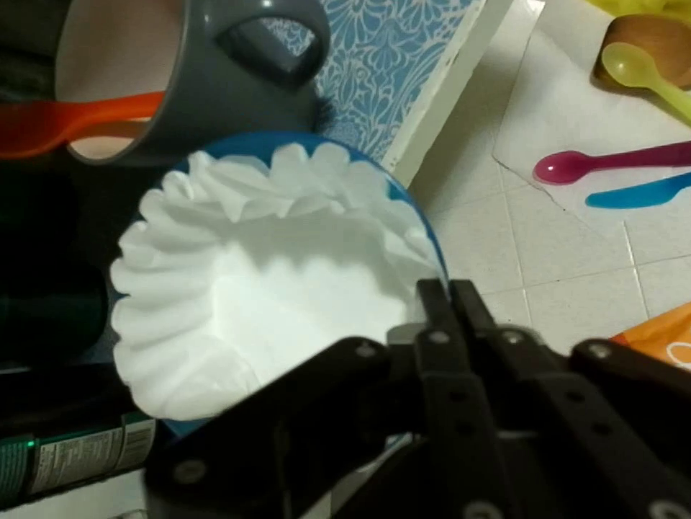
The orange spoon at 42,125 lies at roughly 9.1 inches from the camera.
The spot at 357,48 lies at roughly 10.5 inches from the camera.
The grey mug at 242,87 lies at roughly 9.0 inches from the camera.
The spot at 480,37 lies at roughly 9.4 inches from the camera.
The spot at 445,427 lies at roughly 3.5 inches from the camera.
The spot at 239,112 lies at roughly 9.3 inches from the camera.
